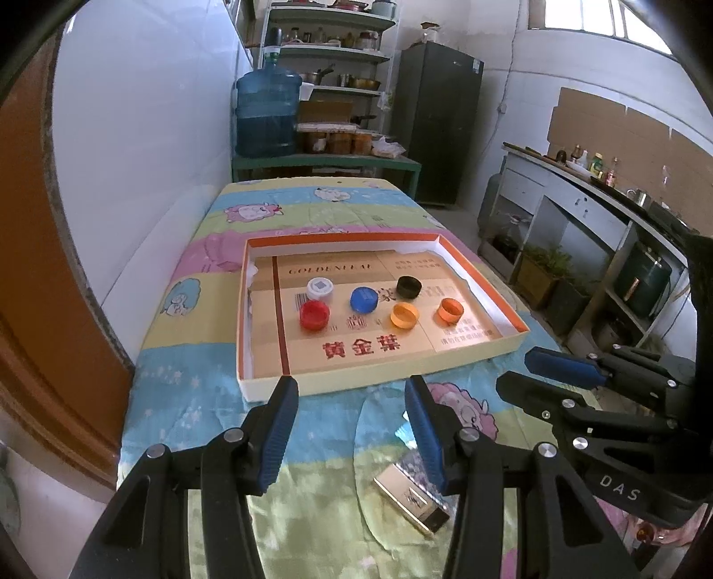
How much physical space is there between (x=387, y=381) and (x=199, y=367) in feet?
0.570

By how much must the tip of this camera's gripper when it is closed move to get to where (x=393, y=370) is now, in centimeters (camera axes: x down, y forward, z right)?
(1.6, 9.3, 3.4)

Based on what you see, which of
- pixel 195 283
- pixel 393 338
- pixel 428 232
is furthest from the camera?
pixel 428 232

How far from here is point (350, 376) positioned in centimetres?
21.3

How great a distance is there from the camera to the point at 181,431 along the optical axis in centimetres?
17.3

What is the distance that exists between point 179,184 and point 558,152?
202.6 centimetres

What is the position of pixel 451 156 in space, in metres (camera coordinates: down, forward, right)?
(-1.313, 1.959, 0.837)

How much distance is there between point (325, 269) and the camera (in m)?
0.356

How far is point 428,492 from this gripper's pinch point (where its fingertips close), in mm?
104

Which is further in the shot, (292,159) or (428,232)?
(292,159)

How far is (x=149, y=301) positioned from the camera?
0.254 metres

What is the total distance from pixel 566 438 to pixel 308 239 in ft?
1.182

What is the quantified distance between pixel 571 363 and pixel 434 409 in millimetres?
110

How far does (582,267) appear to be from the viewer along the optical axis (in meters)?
1.093

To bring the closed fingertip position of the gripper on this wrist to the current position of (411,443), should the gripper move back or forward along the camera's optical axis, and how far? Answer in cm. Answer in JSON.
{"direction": "forward", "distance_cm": 5.7}

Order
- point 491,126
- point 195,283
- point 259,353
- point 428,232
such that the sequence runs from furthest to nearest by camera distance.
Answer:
point 491,126 > point 428,232 > point 195,283 > point 259,353

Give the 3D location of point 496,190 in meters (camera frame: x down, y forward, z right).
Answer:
(-0.788, 1.493, 0.939)

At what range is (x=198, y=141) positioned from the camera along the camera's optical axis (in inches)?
16.47

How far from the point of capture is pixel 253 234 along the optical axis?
16.58 inches

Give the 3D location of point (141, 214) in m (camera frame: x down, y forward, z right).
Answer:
(-0.110, 0.229, -0.242)

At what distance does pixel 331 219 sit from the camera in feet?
1.617

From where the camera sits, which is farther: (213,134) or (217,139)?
(217,139)

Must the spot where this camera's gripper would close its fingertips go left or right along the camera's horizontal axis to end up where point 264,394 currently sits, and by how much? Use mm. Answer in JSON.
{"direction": "left", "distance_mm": 69}

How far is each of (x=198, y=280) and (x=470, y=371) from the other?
0.341 meters

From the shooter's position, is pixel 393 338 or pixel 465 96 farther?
pixel 465 96

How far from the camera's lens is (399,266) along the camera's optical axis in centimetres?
38.2

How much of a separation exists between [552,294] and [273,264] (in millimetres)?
1376
